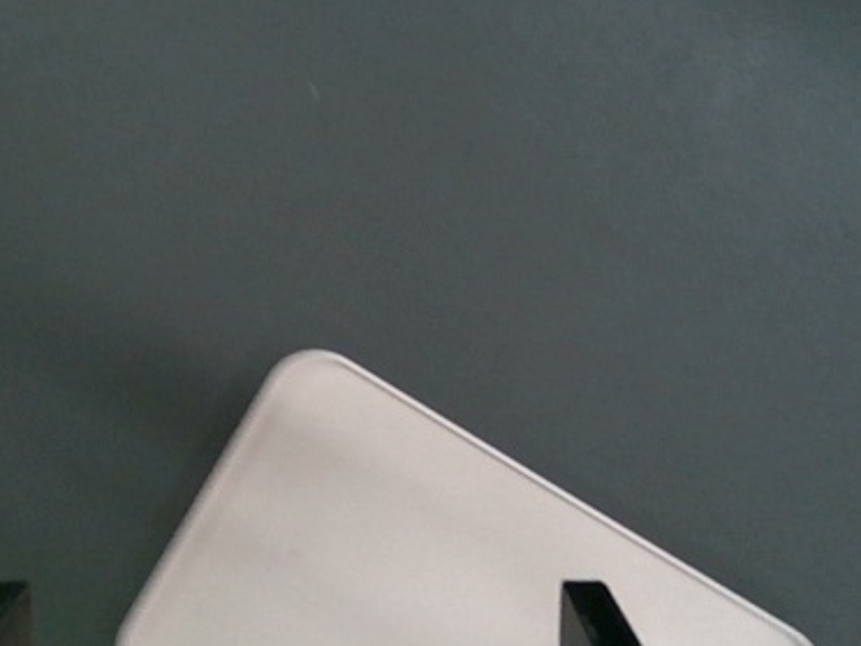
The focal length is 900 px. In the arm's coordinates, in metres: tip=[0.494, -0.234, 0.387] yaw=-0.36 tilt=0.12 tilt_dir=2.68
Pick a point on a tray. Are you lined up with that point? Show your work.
Tray: at (450, 640)
Spot straight below the gripper: (405, 304)
Error right in the picture ≈ 0.026 m
Error up in the picture ≈ -0.213 m
Picture right, in the arm's axes = (cos(yaw), sin(yaw)) = (cos(-0.36), sin(-0.36)) = (0.936, -0.352)
Picture up, in the arm's axes = (-sin(yaw), cos(yaw)) = (0.352, 0.936)
Move = error right × picture right + error up × picture up = 0.026 × (0.936, -0.352) + (-0.213) × (0.352, 0.936) = (-0.051, -0.209) m
Target = tip + move = (0.494, -0.234) + (-0.051, -0.209) = (0.443, -0.443) m
Length of the move = √((-0.051)² + (-0.209)²) = 0.215 m
Lined up (within 0.02 m)? 0.215 ≥ 0.02, so no
